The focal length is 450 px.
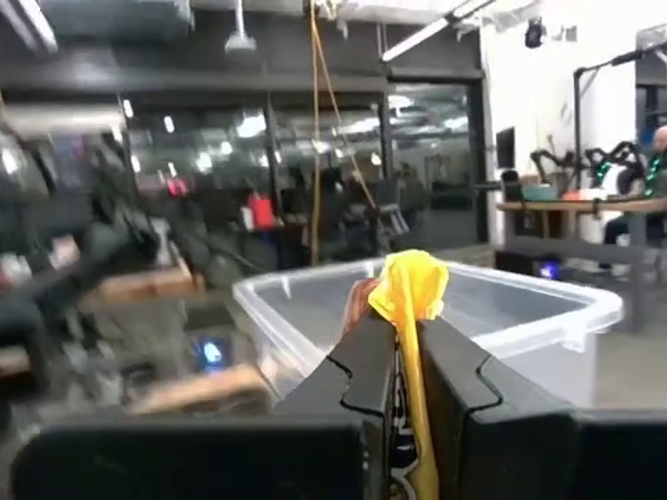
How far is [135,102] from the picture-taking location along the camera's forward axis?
419.1 cm

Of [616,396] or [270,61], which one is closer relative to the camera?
[616,396]

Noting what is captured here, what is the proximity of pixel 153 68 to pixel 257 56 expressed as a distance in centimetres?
98.2

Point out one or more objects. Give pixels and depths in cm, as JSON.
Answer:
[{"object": "yellow soup packet", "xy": [413, 300], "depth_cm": 9.4}]

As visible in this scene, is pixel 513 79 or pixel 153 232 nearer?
pixel 153 232

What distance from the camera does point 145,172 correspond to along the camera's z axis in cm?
425.2

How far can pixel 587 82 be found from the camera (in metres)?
3.576

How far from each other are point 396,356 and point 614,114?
436.2cm

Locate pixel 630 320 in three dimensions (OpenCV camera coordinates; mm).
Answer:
(1895, 448, 2750)

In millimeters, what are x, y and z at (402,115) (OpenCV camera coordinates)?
(797, -1541, 5126)

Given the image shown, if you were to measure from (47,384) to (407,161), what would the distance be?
5.129m

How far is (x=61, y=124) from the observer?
4.031 meters

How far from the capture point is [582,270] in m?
3.215

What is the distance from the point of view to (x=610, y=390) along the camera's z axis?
2.048 meters

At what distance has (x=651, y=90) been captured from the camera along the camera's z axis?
371.5 centimetres

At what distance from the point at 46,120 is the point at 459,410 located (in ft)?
15.726

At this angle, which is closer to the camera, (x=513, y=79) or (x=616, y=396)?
(x=616, y=396)

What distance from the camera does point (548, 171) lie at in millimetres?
3514
